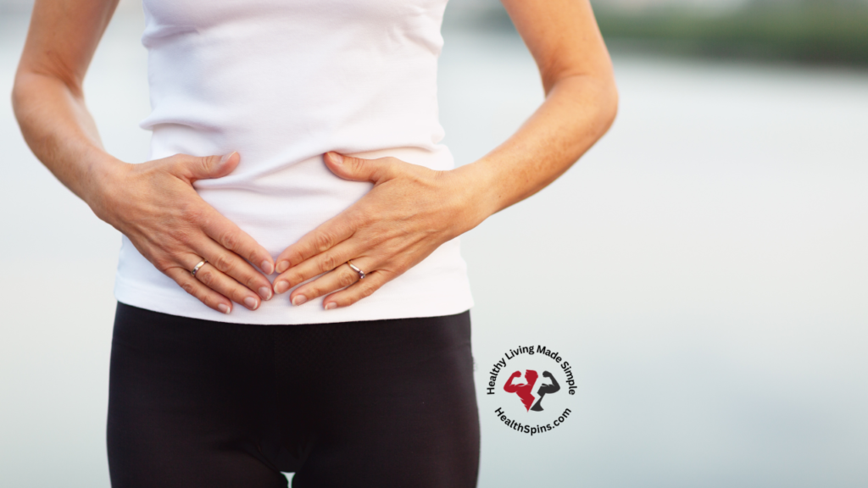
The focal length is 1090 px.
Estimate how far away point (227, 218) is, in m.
0.988
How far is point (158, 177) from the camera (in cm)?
99.1
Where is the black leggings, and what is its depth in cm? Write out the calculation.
Position in the image: (292, 403)
Edge pixels: (110, 400), (475, 406)
Size in the image = √((475 − 110)² + (406 − 400)²) = 365 px
Real size ≈ 34.0 cm
Distance = focal length × real size ÷ size in the image = 1090 × 34.0 ÷ 365 = 101.5 cm
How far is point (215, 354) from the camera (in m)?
1.002
